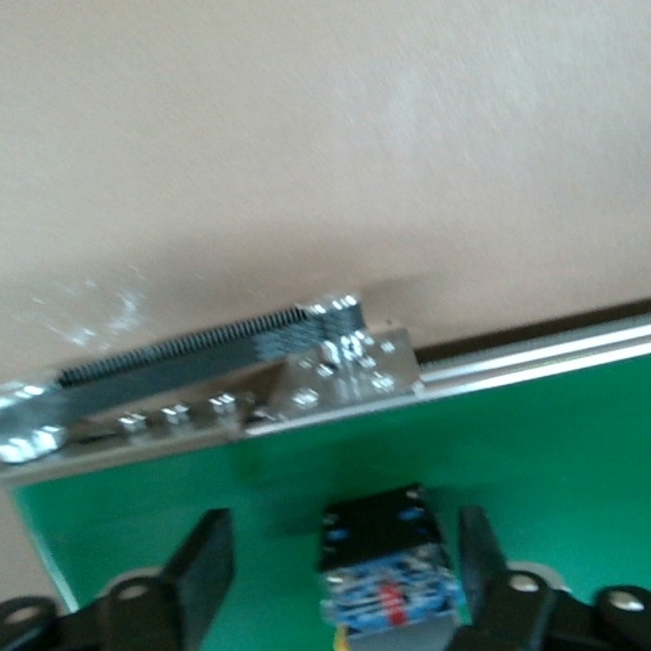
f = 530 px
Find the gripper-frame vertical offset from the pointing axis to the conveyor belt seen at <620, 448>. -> up by 2.5 cm
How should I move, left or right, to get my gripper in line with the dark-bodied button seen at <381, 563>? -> right
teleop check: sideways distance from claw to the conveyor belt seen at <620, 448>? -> right by 8.6 cm
